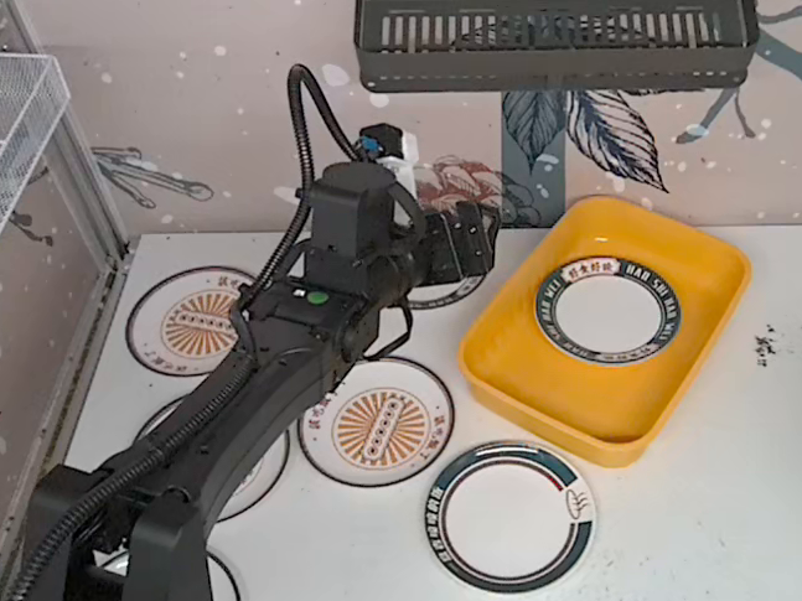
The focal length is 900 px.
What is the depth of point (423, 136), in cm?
115.0
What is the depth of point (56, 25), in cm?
101.8
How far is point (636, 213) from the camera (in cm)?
120.2
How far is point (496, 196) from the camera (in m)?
1.23
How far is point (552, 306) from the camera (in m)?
1.12
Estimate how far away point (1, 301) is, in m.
1.02
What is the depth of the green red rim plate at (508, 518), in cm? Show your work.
Endpoints: (419, 518), (598, 518)
Physical size: about 18.8 cm
Apparent size = 598 - 419 = 179 px
Distance = focal length * physical size / apparent size = 900 * 18.8 / 179 = 94.5 cm
